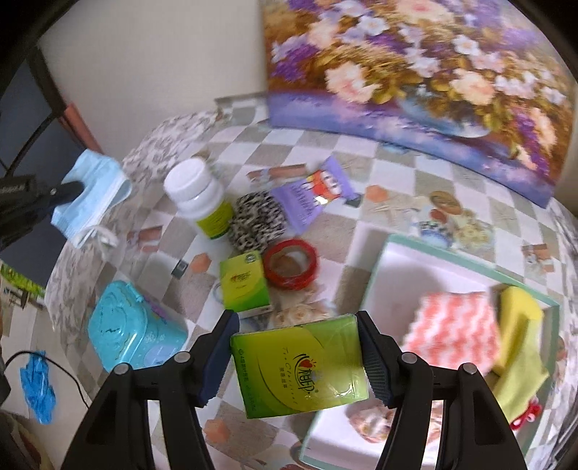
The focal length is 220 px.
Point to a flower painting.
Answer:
[415,65]

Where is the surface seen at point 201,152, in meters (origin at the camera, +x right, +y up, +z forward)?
(-0.183, 0.206, 0.387)

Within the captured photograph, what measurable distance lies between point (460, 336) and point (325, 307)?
13.3 centimetres

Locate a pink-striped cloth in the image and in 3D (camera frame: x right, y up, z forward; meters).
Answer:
(452,333), at (0.122, -0.060, 0.131)

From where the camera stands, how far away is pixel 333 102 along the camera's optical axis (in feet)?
0.995

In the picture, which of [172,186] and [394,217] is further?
[394,217]

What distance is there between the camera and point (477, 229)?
0.221 m

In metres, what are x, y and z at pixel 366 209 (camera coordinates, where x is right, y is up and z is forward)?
(0.092, 0.056, 0.261)

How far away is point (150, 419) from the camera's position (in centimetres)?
17.5

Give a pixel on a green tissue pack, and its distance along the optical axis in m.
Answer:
[300, 365], 0.092 m

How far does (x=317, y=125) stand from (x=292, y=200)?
19.8 centimetres

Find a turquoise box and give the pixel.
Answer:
(134, 333)

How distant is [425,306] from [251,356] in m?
0.125

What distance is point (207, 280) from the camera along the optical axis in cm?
25.1

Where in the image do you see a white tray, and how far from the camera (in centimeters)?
(397, 260), 22.1 centimeters

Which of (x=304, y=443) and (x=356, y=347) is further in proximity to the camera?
(x=304, y=443)

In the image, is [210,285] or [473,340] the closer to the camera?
[473,340]

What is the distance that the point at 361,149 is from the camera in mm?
314

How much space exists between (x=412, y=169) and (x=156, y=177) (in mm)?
476

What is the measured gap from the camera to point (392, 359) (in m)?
0.075

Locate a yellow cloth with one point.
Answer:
(520, 344)

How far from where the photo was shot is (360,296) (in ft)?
0.706

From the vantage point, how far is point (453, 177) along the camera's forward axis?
26.5 cm
